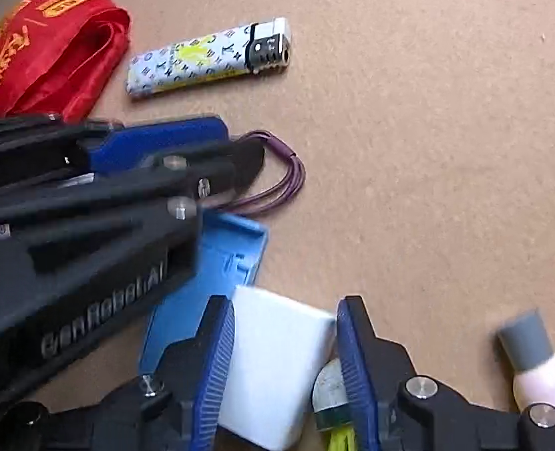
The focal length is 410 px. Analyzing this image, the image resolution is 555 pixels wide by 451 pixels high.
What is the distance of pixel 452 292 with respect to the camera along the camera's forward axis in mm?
117

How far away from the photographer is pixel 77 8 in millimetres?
170

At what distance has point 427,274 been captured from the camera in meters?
0.121

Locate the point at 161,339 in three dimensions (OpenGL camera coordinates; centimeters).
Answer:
(-4.2, -4.2, -14.4)

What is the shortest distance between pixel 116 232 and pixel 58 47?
13.8cm

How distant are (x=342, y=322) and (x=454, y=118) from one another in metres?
0.076

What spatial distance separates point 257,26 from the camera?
150 mm

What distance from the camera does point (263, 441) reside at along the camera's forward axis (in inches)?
4.34

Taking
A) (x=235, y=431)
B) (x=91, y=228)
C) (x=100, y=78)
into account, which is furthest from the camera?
(x=100, y=78)

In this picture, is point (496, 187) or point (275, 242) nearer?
point (496, 187)

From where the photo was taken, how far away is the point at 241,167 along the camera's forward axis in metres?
0.136

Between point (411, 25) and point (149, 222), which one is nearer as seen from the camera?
point (149, 222)

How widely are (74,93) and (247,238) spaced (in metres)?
0.114

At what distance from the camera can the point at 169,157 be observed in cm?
11.2

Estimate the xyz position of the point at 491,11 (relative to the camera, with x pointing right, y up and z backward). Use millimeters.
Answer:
(80, 79, -125)

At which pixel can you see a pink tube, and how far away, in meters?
[546,374], 0.090 meters

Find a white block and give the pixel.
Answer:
(276, 371)

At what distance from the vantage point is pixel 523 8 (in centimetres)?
12.0

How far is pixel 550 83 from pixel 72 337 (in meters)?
0.156
